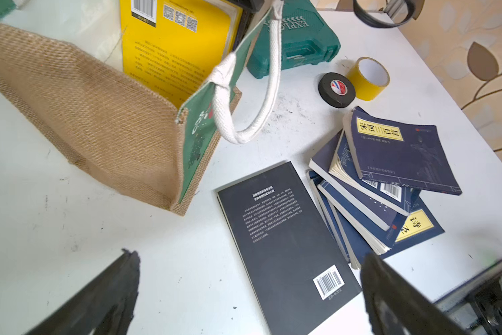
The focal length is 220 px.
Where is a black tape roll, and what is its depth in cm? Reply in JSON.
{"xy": [336, 90], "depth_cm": 51.3}
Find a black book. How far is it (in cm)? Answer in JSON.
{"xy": [301, 275], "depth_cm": 32.8}
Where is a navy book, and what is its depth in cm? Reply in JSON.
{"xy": [396, 150], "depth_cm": 39.6}
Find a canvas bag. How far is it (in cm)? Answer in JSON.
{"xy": [143, 144], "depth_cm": 18.1}
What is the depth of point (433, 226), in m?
0.383
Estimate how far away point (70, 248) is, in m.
0.287
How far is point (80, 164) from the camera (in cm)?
31.6
